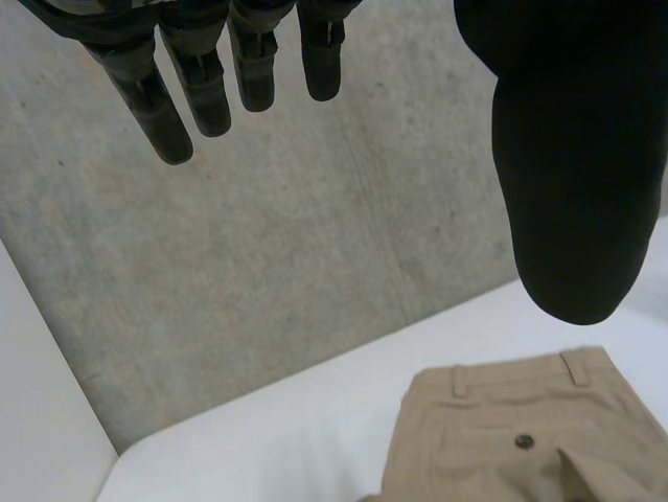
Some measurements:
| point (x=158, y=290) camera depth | 668 millimeters. |
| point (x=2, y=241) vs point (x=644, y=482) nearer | Point (x=644, y=482). |
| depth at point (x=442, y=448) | 389 millimeters. |
